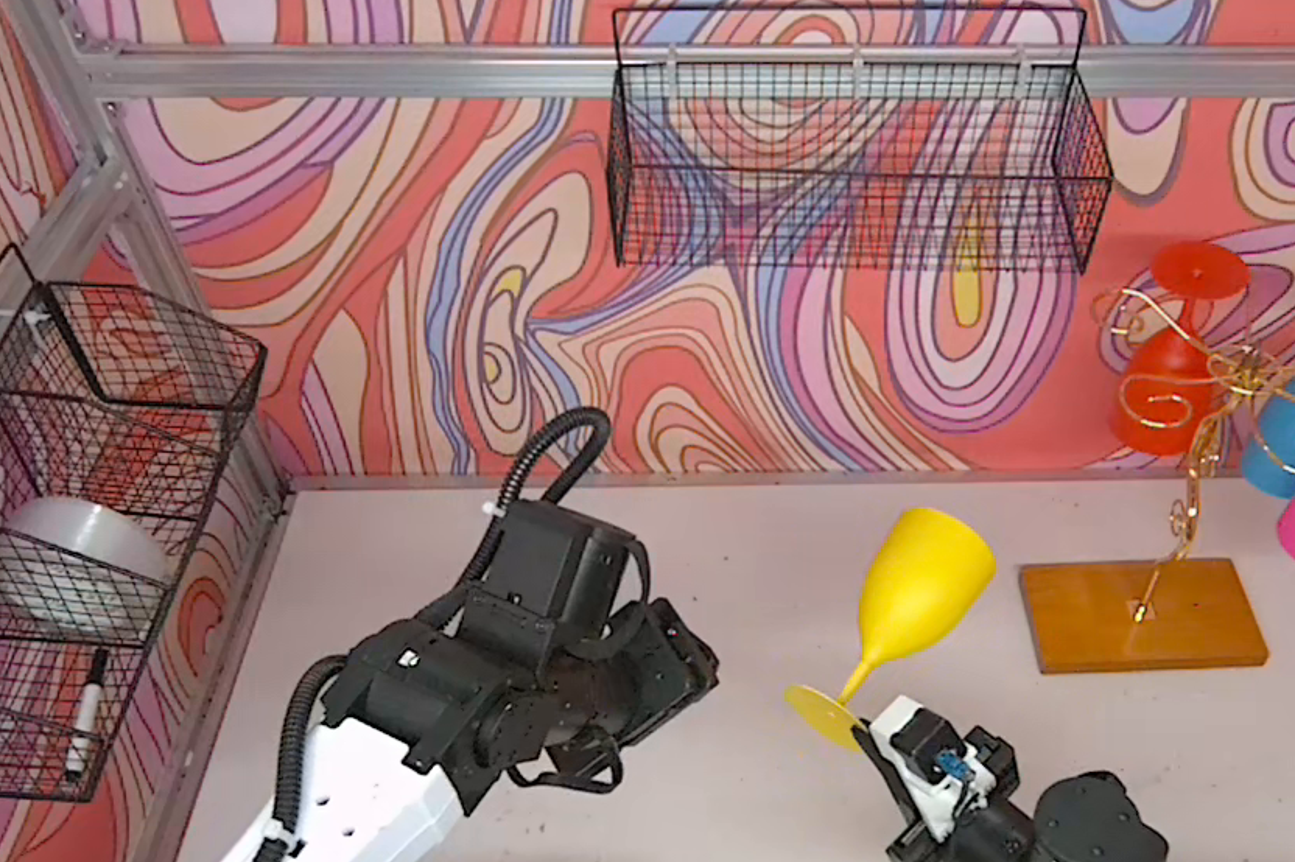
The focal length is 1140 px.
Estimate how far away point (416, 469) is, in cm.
126.5
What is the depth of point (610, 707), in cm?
63.5
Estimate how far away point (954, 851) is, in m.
0.71
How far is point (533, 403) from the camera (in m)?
1.20
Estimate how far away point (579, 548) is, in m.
0.56
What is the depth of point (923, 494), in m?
1.29
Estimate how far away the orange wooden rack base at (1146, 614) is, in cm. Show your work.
Endpoints: (1030, 621), (1261, 608)
Physical size ≈ 22.6 cm
Size in the image = sqrt((1261 - 1030)^2 + (621 - 608)^2) = 231 px
Depth = focal length * physical size / size in the image = 1140 * 22.6 / 231 = 111.5 cm
